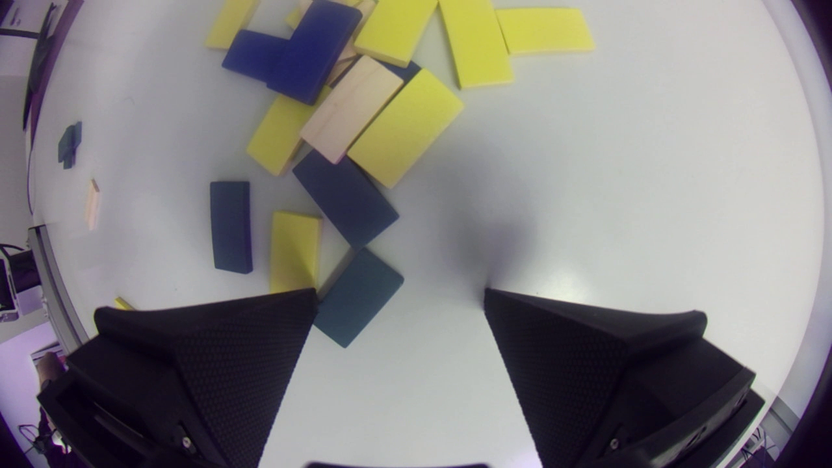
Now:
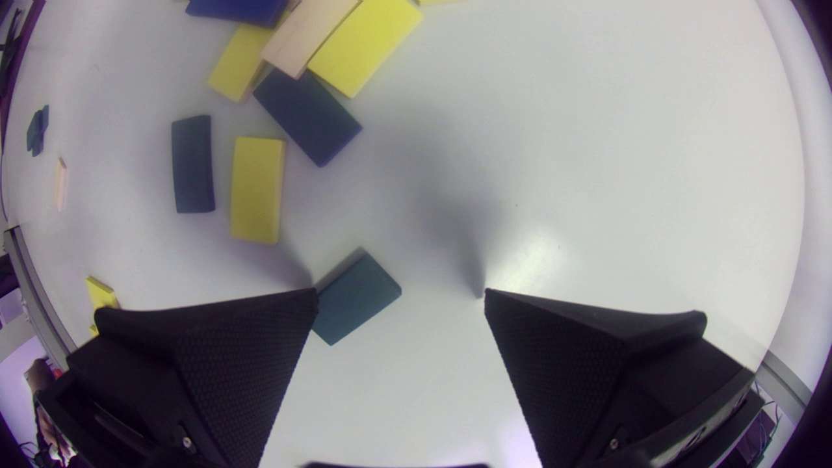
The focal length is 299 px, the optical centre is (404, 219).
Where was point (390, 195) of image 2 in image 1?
[421, 281]
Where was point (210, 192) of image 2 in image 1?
[248, 255]
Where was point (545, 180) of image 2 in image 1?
[566, 271]
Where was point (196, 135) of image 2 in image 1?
[235, 202]
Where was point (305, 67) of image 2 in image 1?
[345, 155]
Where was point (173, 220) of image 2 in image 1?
[211, 271]
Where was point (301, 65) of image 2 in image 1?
[341, 152]
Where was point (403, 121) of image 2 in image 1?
[438, 213]
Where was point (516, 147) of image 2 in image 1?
[542, 241]
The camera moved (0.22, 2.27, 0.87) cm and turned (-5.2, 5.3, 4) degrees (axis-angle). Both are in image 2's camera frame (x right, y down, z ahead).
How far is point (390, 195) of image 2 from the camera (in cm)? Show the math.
In image 1: (421, 281)
Lens distortion: small
With the camera's turn undone = (421, 281) rotated by (5.2, -5.3, -4) degrees = (397, 253)
Shift in y = 253 − 195 = 58 px
Pixels from centre = 253 − 219 = 34 px
Depth = (focal length × move down − pixels from centre × move ahead) ÷ shift = (299 × 2.27 − 34 × 0.87) ÷ 58 = (678.73 − 29.58) ÷ 58 = 649.15 ÷ 58 = 11.2 cm
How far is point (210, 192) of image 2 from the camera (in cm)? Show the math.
In image 1: (248, 255)
Lens distortion: too large to triangulate
Estimated depth ≈ 10.8 cm
